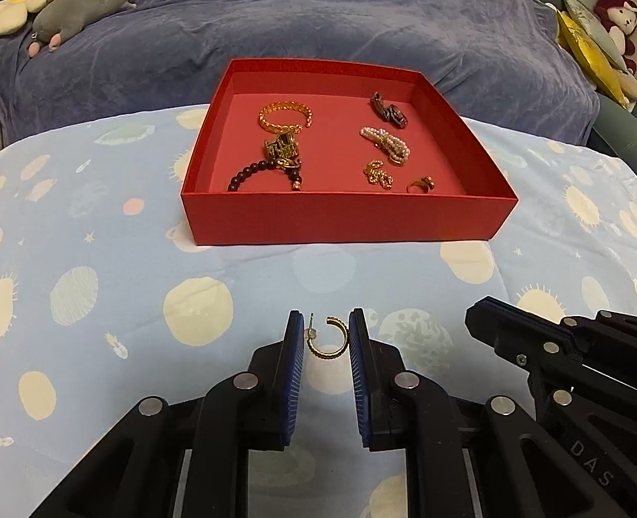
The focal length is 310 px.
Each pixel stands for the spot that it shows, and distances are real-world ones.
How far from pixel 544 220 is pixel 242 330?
0.309m

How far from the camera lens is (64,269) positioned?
0.185m

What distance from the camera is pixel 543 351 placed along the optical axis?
94 mm

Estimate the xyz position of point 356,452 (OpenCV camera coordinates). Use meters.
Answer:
(0.020, 0.105, 0.146)

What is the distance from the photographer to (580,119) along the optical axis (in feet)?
2.583

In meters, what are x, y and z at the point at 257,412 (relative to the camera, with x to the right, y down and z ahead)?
(-0.016, 0.040, 0.074)

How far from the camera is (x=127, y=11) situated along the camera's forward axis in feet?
2.171

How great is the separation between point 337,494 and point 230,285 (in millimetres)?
142

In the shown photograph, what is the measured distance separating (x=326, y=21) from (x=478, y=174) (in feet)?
2.178

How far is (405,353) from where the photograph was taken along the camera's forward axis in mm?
182

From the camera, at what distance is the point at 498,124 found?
2.617 feet

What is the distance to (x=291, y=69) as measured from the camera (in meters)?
0.328

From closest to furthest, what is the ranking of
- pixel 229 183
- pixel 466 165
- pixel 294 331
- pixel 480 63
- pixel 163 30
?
pixel 294 331 → pixel 229 183 → pixel 466 165 → pixel 163 30 → pixel 480 63

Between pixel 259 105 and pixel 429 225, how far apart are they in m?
0.244

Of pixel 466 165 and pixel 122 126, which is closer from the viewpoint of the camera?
pixel 466 165

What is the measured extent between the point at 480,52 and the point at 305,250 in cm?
91.1

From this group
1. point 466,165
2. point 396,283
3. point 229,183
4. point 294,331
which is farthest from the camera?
point 466,165

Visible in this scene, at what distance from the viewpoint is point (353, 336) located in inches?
4.18

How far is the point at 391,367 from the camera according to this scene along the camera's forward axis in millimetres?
88

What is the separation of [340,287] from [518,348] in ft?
0.398

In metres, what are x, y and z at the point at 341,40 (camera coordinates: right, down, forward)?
(0.053, -0.541, 0.646)

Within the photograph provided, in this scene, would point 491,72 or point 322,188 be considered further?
point 491,72

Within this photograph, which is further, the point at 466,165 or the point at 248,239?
the point at 466,165
